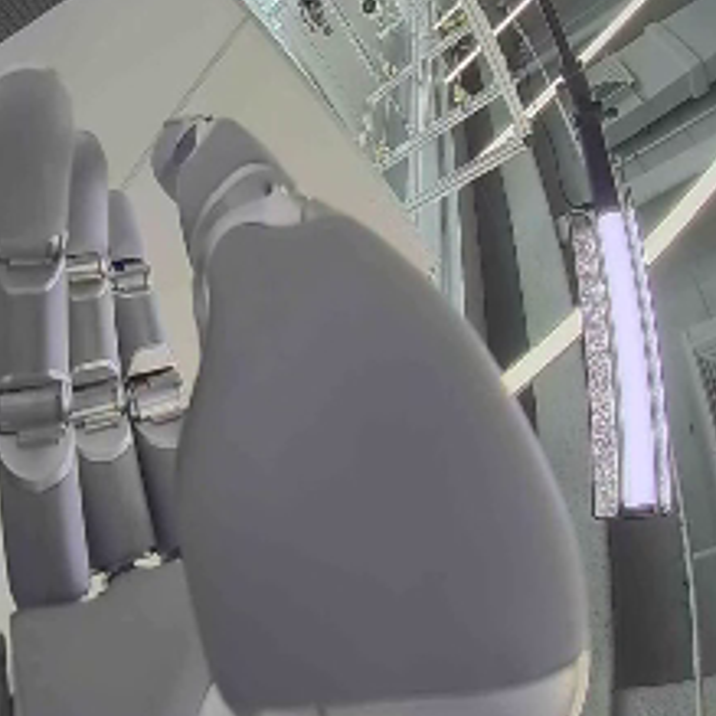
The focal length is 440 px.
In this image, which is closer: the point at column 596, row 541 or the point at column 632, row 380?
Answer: The point at column 632, row 380.
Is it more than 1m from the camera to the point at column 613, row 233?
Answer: No.
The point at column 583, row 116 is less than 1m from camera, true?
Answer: Yes.
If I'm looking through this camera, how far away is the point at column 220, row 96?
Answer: 1.30m.
